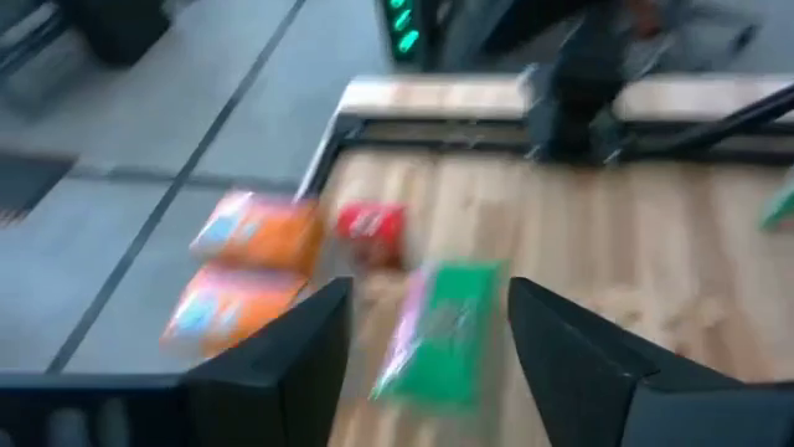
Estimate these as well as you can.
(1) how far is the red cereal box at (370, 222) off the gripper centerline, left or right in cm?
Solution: 4.3 centimetres left
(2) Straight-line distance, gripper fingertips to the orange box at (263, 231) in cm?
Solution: roughly 13.9 centimetres
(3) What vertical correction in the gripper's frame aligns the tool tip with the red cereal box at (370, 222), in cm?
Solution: 8.7 centimetres down
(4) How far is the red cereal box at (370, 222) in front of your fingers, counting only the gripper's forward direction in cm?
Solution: roughly 31.0 centimetres
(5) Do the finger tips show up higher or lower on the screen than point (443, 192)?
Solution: lower
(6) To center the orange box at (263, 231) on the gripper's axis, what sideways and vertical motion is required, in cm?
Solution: 8.5 centimetres left, 2.2 centimetres down
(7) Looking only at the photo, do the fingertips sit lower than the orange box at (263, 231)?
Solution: yes
